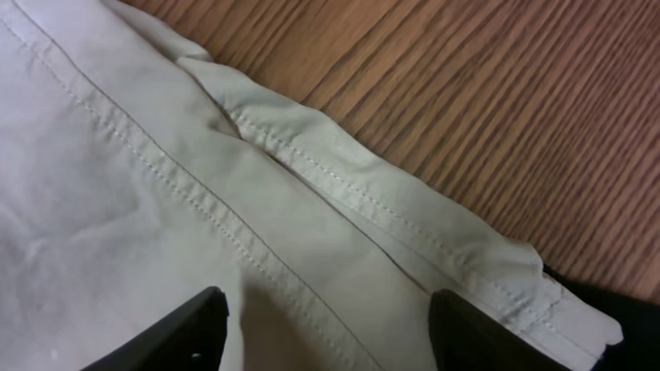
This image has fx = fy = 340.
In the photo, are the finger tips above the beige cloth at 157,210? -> No.
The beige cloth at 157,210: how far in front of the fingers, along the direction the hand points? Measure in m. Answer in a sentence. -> Along the tool axis, the beige cloth at 157,210 sits beyond the tool tip by 0.024 m.
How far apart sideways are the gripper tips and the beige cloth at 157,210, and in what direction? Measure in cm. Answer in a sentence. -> Laterally, the beige cloth at 157,210 lies away from the gripper tips by 5.6 cm to the left.
